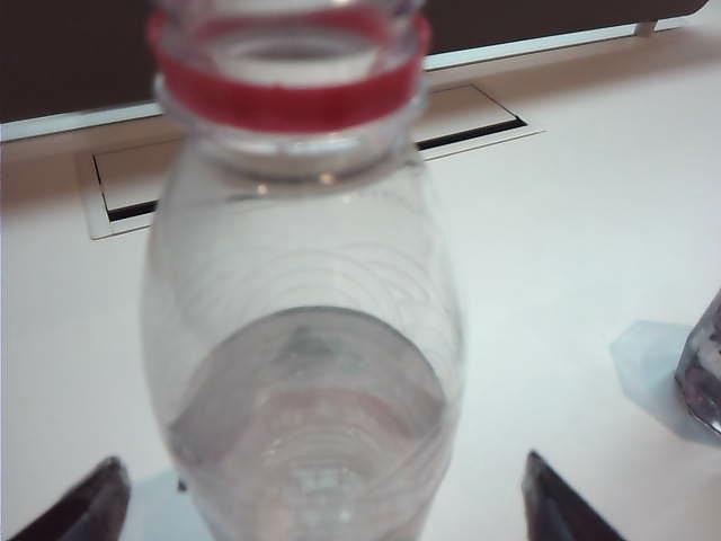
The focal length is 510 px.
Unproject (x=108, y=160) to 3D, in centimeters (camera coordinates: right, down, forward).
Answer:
(-21.1, -9.0, 41.6)

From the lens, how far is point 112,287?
318mm

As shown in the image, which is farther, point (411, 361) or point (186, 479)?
point (411, 361)

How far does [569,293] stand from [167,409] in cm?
25.0

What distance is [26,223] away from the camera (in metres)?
0.357

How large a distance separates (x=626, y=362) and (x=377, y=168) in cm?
23.8

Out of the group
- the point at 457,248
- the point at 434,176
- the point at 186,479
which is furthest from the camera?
the point at 434,176

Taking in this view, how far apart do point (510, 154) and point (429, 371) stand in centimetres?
25.0

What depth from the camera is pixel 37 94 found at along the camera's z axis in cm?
40.6

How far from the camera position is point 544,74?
1.899 ft

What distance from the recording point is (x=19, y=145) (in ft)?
1.392

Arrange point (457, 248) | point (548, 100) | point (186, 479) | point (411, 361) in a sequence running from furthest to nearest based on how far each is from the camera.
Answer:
point (548, 100), point (457, 248), point (411, 361), point (186, 479)

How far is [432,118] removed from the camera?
0.496m

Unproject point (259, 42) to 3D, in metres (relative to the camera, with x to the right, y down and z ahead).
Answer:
(-0.091, -0.190, 0.426)

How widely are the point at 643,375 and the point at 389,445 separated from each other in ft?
0.501

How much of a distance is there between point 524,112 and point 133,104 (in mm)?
368

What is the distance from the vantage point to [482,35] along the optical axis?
0.562 metres

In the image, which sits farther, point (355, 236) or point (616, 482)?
point (355, 236)

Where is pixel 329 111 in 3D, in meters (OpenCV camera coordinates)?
(-0.037, -0.146, 0.464)

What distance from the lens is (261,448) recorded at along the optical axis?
0.244 m

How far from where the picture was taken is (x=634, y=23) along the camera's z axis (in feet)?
2.135

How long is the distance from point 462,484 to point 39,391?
218mm

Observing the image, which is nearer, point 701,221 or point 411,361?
point 411,361
